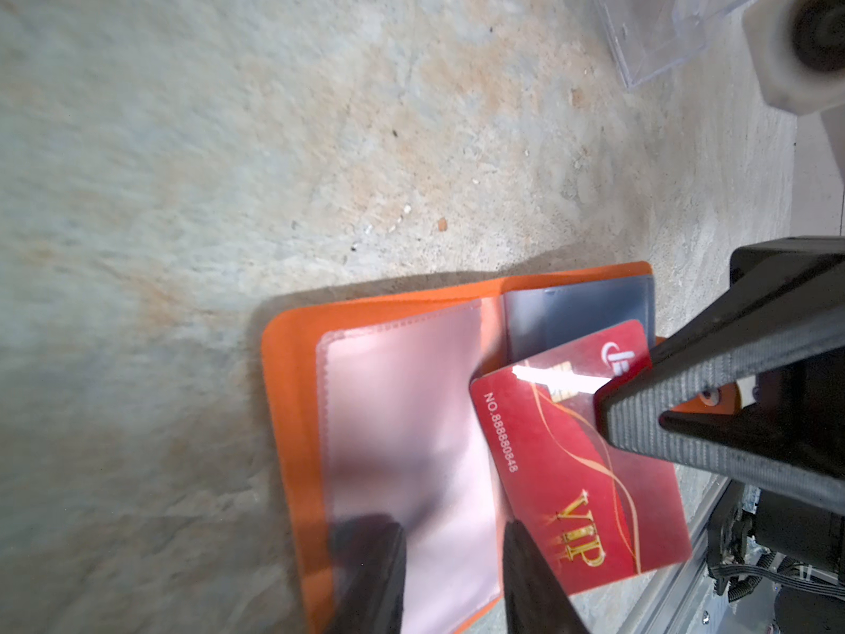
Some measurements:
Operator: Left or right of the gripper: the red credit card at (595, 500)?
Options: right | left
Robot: right
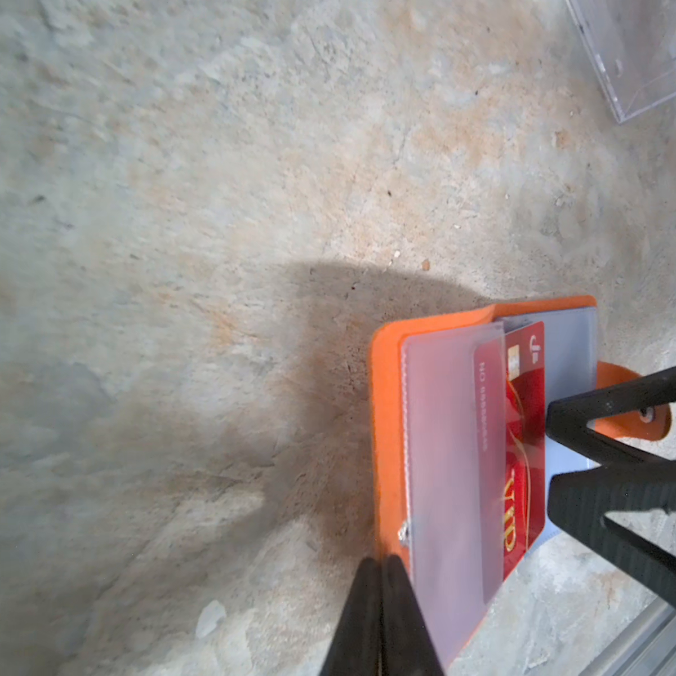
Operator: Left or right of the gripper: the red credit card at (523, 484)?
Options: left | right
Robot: right
